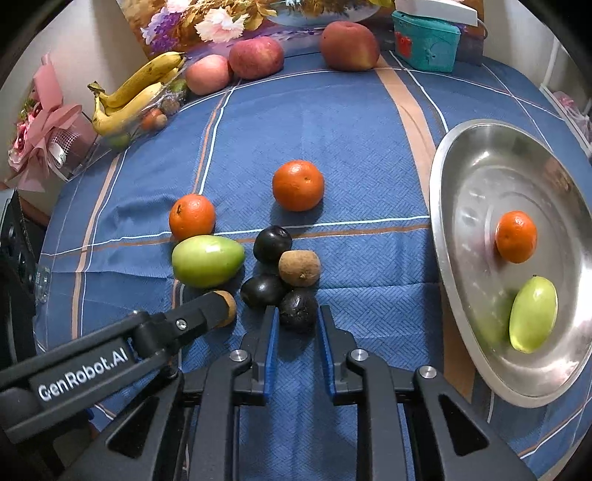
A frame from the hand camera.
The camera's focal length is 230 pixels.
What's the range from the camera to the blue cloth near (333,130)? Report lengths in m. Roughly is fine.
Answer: 0.18 meters
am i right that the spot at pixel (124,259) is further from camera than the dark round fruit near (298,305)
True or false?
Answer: true
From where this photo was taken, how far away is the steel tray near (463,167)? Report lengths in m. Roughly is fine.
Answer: 0.14 meters
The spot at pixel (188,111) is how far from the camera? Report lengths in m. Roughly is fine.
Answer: 0.26 meters
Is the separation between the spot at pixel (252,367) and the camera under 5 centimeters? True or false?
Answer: false
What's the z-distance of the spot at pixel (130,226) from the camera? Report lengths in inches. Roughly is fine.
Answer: 8 inches
